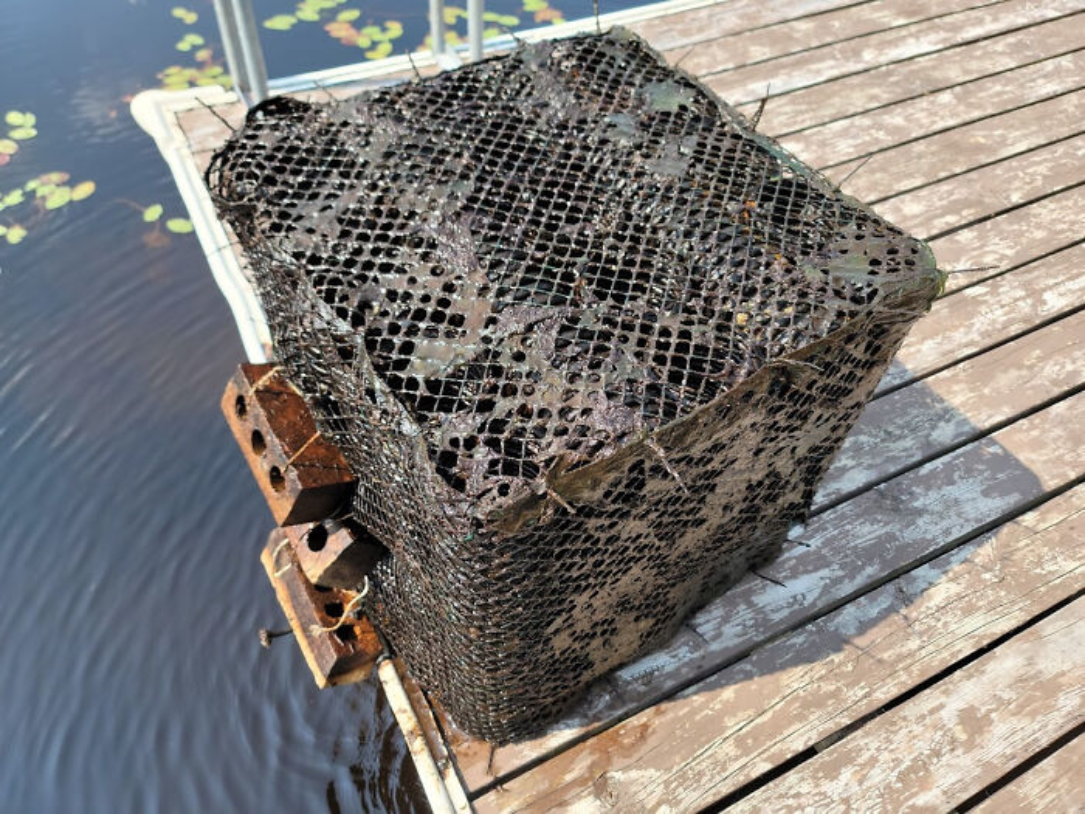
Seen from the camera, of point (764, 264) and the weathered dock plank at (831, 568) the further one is the weathered dock plank at (831, 568).
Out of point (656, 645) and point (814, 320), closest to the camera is point (814, 320).
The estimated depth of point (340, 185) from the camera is 1.096 m.
